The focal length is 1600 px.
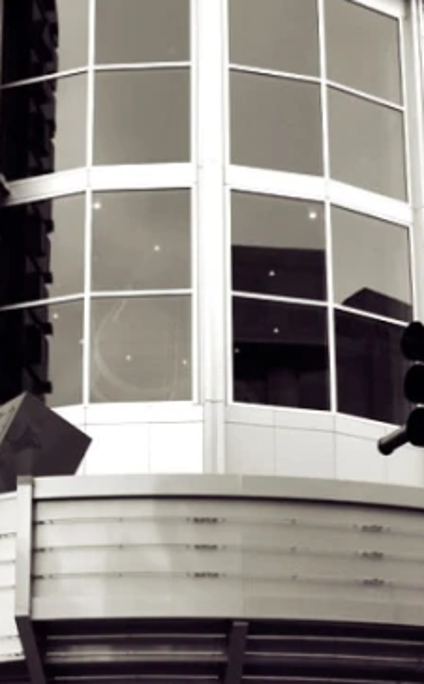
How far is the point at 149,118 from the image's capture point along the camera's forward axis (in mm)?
28496

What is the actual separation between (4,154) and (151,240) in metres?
3.45

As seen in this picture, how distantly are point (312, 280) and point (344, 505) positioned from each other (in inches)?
222

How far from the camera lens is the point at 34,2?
29854 millimetres

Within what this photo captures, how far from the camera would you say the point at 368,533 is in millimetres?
23258

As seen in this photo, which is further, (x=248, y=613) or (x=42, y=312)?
(x=42, y=312)

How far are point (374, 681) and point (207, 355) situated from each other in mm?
6065

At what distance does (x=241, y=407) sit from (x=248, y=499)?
12.6 feet

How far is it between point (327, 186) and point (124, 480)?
26.3ft

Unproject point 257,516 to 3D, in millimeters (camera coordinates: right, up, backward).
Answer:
(657, -2499, -22848)

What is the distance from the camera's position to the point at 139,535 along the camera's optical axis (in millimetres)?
22709

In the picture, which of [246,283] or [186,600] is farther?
[246,283]

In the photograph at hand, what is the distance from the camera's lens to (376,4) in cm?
3048

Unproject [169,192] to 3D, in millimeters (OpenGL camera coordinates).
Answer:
(-738, 2619, -27923)

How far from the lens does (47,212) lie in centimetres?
2832

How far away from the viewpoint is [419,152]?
97.3 ft

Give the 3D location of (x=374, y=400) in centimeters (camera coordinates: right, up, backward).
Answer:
(281, -101, -2774)

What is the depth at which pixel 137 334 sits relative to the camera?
1072 inches

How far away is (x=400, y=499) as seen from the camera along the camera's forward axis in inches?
927

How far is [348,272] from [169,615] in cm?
826

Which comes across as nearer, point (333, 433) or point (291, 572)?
point (291, 572)
